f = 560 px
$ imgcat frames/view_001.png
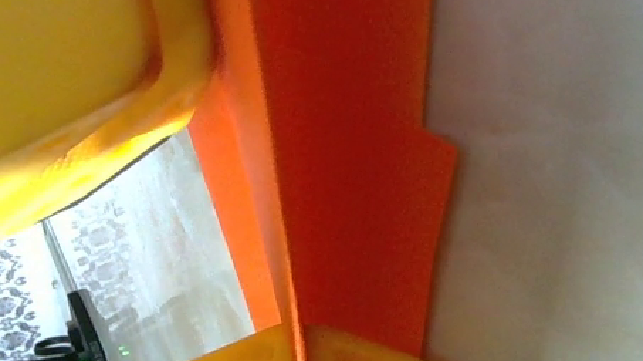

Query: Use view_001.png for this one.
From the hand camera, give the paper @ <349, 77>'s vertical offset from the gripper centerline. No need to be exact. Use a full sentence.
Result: In the end effector frame, the vertical misalignment between the approach axis and the paper @ <349, 77> is 2 in up.
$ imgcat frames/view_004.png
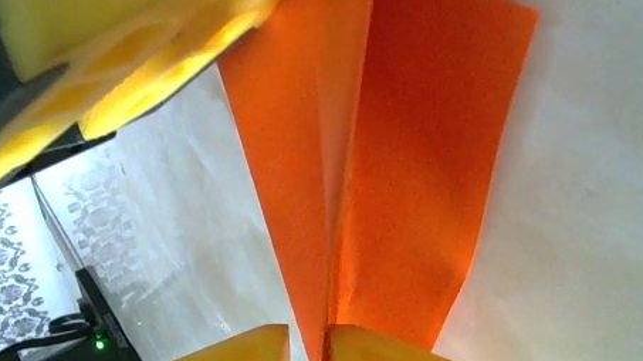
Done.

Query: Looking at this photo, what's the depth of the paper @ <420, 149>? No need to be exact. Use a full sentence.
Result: The z-distance from the camera to the paper @ <420, 149> is 3 in.
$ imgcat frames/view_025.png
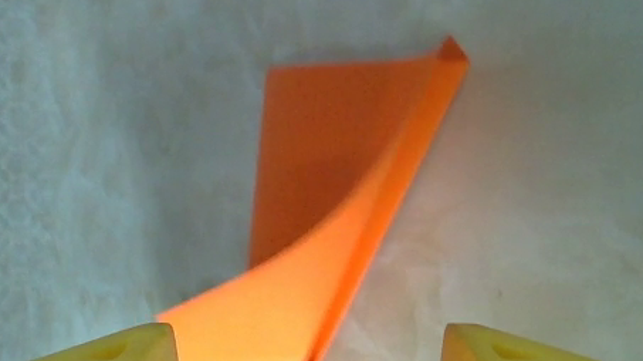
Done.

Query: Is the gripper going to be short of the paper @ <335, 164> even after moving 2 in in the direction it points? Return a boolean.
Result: True
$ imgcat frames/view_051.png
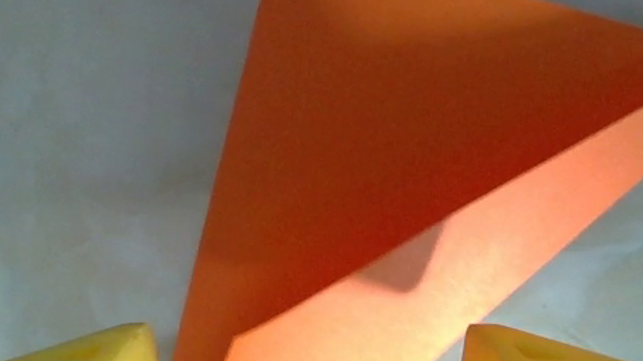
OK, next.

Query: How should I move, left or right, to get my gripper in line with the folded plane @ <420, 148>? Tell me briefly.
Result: The folded plane @ <420, 148> is positioned to the gripper's right.
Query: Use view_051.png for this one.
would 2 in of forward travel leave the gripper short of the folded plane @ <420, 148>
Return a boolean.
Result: False
